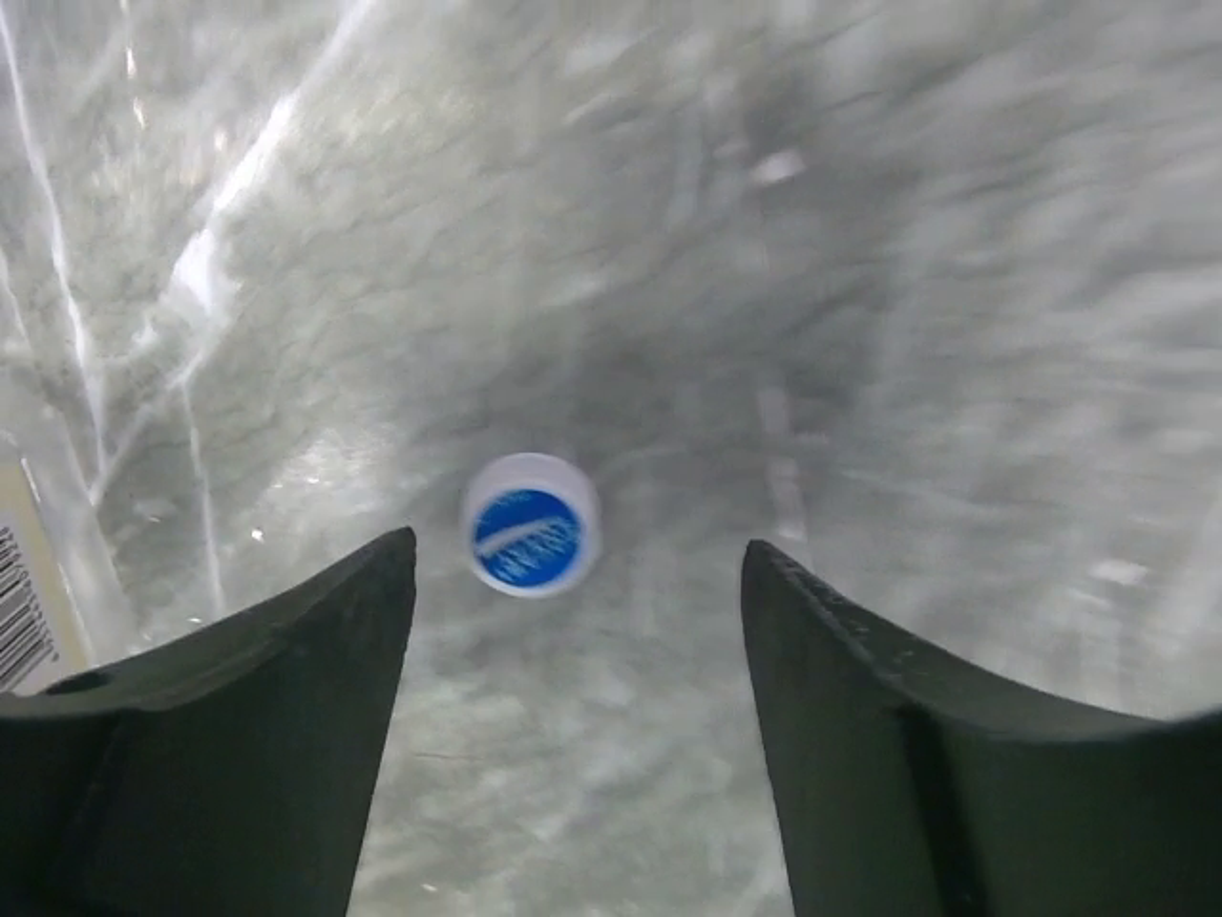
What does the white cap measure across?
Options: 2.0 inches | 3.3 inches | 0.7 inches | 1.2 inches
Answer: 1.2 inches
what is distance of the white cap to the camera
Options: 6.4 inches | 11.9 inches
Answer: 6.4 inches
